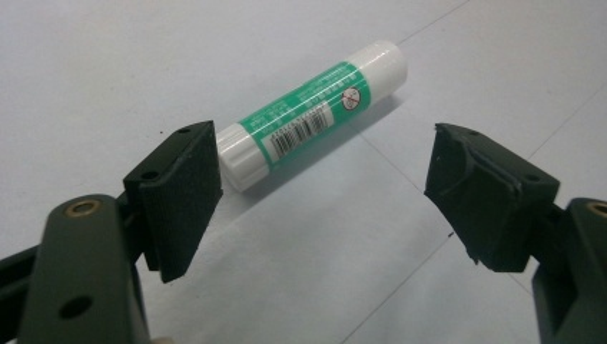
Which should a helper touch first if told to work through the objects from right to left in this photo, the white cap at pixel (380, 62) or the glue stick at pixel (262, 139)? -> The white cap.
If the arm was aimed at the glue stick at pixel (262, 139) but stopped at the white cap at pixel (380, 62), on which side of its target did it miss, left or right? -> Right.
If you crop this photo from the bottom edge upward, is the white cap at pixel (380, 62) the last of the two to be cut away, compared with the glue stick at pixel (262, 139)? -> Yes.
